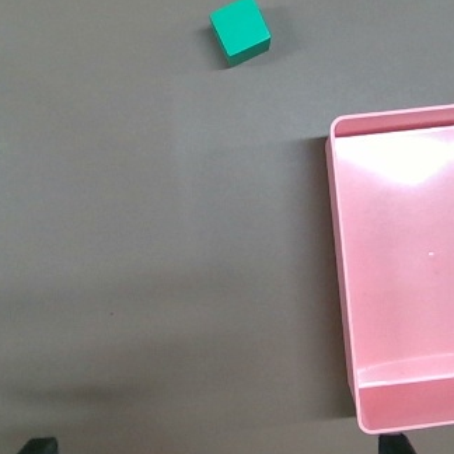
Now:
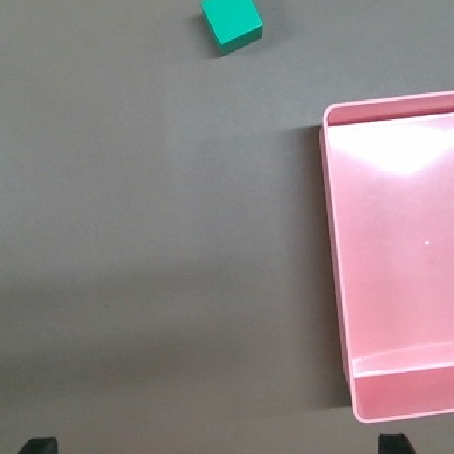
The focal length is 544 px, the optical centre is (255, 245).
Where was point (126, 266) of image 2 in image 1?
[132, 275]
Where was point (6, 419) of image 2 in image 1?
[10, 426]
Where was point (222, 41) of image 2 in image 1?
[230, 53]
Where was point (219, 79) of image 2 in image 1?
[226, 90]
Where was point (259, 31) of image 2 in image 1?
[267, 43]
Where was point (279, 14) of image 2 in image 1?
[287, 27]
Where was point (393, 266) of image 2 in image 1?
[397, 277]
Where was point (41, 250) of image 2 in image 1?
[48, 257]
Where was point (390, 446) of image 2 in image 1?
on the gripper
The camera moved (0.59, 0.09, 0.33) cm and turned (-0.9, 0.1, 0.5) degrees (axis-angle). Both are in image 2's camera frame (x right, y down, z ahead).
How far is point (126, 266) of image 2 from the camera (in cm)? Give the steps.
In image 1: (132, 275)
Lens distortion: small
Without the rotation = (132, 275) rotated by (0.9, -0.1, -0.5) degrees = (131, 268)
Disparity in x = 131 - 126 = 5 px, too small to triangulate
Depth ≈ 63.2 cm
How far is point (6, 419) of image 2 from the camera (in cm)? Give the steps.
In image 1: (10, 426)
Lens distortion: small
Without the rotation = (10, 426) rotated by (0.9, -0.1, -0.5) degrees = (12, 419)
Disparity in x = 12 - 6 = 6 px, too small to triangulate
Depth ≈ 65.2 cm
